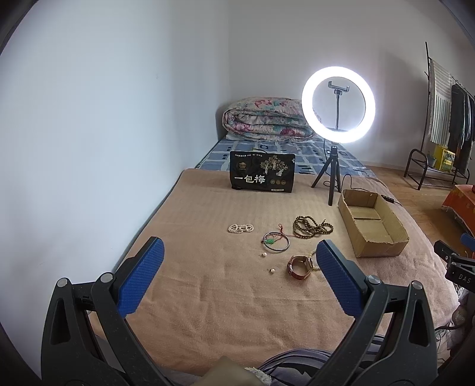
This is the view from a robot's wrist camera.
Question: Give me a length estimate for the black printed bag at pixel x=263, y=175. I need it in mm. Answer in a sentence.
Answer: In real life, the black printed bag at pixel x=263, y=175 is about 240mm long.

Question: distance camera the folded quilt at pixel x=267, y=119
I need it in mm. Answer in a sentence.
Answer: The distance between the lens and the folded quilt at pixel x=267, y=119 is 1281mm.

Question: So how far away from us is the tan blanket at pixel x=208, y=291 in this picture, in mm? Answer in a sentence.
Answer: The estimated depth of the tan blanket at pixel x=208, y=291 from the camera is 335mm.

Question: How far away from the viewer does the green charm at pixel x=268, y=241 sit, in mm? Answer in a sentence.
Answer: Seen from the camera, the green charm at pixel x=268, y=241 lies at a depth of 458mm.

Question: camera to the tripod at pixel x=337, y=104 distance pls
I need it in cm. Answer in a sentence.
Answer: The estimated depth of the tripod at pixel x=337, y=104 from the camera is 49cm.

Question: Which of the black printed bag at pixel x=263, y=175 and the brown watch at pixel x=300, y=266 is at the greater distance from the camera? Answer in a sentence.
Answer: From the camera's viewpoint, the farther of the black printed bag at pixel x=263, y=175 and the brown watch at pixel x=300, y=266 is the black printed bag.

